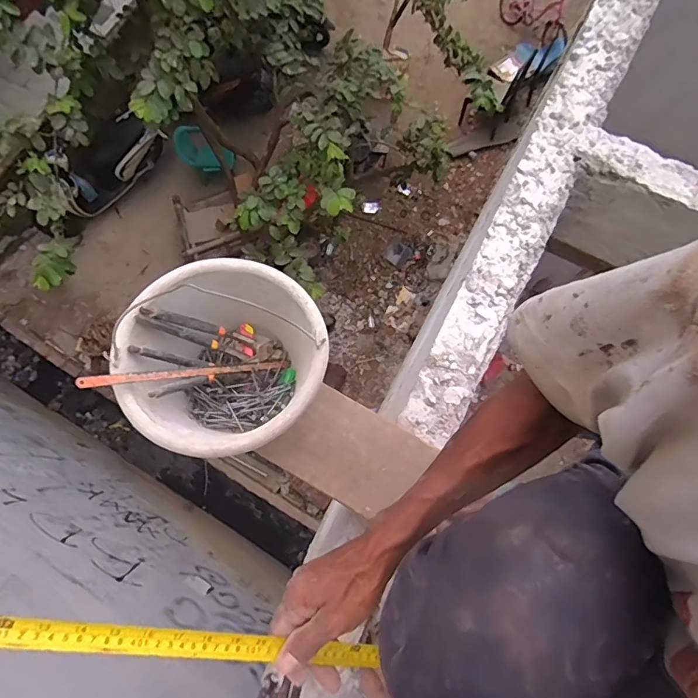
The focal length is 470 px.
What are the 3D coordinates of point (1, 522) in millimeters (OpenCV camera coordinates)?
(-1617, 807, 2177)

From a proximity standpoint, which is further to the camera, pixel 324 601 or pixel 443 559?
pixel 324 601

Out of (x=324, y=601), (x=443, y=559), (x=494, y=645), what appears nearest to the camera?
(x=494, y=645)

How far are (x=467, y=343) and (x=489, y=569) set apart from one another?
0.578 meters

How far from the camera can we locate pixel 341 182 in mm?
2650

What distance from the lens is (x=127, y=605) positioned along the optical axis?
2.156 m

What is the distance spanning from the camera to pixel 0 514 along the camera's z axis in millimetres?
2241

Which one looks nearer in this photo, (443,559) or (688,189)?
(443,559)

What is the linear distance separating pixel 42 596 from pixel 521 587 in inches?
86.50

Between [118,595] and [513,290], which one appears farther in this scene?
[118,595]

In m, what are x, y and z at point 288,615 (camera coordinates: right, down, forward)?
(-0.056, 0.244, 0.430)

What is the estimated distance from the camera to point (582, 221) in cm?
109.7

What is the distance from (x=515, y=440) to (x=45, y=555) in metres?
2.475

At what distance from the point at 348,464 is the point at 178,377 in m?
0.276

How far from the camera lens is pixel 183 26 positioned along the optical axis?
2.155 m

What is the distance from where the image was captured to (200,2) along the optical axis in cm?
188.3

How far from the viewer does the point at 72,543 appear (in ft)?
7.886

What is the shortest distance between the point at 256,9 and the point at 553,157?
1809mm

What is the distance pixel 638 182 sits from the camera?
94.4cm

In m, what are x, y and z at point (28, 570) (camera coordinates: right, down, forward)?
(-1.345, 0.930, 1.962)

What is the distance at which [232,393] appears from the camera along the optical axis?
2.225 feet

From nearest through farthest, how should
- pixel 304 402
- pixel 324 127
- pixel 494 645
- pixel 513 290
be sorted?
pixel 494 645 → pixel 304 402 → pixel 513 290 → pixel 324 127

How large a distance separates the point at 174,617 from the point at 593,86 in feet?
8.828
